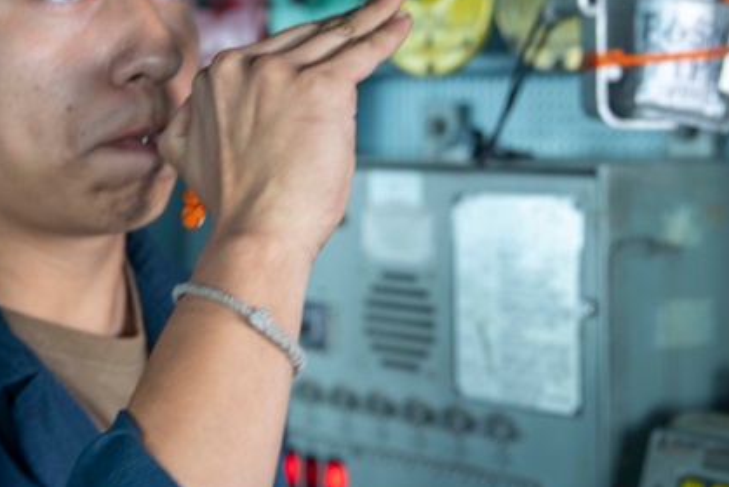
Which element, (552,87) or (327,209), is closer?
(327,209)

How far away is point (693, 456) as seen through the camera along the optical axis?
5.59 ft

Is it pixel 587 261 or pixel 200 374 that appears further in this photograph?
pixel 587 261

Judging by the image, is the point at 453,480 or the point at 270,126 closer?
the point at 270,126

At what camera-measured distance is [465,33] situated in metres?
2.07

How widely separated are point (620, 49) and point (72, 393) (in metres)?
0.81

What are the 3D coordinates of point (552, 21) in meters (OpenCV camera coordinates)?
(0.26, -0.31, 1.87)

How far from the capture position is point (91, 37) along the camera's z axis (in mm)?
1116

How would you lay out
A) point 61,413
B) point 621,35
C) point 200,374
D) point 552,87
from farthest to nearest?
point 552,87 → point 621,35 → point 61,413 → point 200,374

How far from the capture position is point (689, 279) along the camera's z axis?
184 cm

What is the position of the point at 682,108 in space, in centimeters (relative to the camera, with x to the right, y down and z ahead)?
(38, -16, 162)

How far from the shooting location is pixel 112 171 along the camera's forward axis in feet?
3.71

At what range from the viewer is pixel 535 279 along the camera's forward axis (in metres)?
1.78

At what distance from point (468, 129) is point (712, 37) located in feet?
2.17

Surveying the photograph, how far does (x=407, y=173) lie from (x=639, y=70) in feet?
1.37

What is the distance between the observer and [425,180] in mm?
1894

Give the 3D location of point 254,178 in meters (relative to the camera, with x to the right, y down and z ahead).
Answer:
(-0.08, -0.04, 0.91)

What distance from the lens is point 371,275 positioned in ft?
6.47

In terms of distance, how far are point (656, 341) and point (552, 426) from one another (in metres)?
0.18

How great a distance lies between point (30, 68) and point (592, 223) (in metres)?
0.84

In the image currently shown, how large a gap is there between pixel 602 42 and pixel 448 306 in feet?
1.51

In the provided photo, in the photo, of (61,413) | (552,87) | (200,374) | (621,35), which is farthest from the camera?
(552,87)

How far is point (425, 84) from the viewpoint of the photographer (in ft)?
7.63
